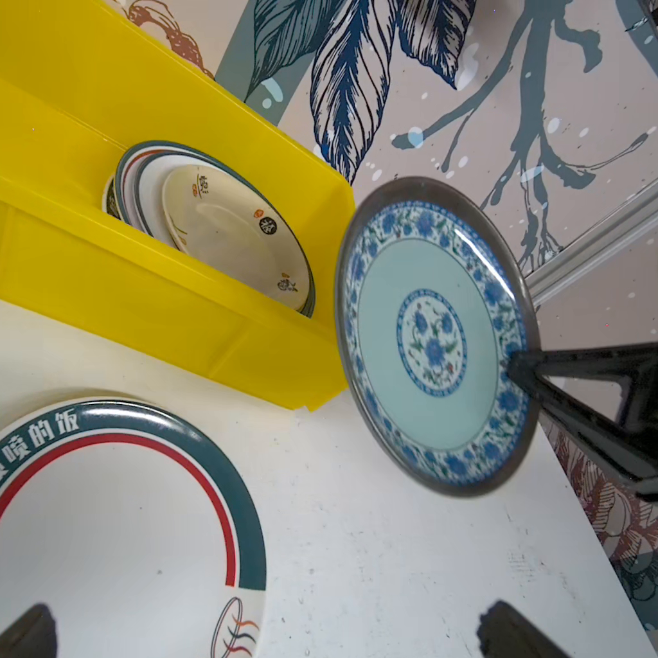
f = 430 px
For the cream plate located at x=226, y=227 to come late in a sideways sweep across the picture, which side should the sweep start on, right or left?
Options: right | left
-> right
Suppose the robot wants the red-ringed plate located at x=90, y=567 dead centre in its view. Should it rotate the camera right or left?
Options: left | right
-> left
